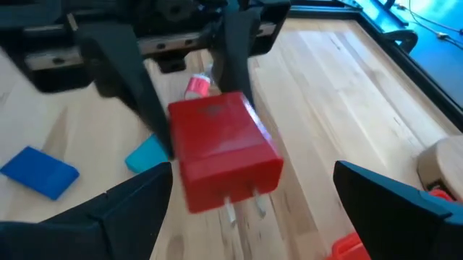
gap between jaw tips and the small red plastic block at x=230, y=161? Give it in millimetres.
20 mm
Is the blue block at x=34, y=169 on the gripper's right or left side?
left
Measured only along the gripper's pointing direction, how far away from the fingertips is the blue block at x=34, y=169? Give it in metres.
0.112 m
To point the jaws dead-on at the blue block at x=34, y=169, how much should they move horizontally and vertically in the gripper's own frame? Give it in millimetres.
217 mm left, 65 mm down
